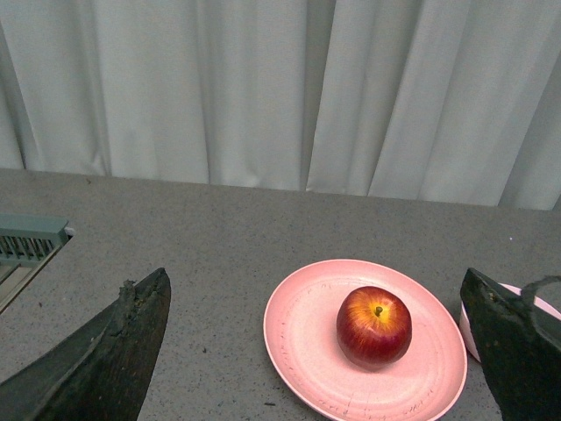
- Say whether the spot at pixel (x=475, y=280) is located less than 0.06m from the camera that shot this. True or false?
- False.
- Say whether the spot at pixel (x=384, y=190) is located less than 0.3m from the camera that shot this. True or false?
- False.
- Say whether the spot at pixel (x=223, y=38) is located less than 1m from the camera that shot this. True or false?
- True.
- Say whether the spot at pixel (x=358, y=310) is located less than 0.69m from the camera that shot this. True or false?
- True.
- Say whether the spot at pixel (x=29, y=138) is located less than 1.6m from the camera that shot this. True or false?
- True.
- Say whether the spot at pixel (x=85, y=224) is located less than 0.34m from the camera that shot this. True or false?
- False.
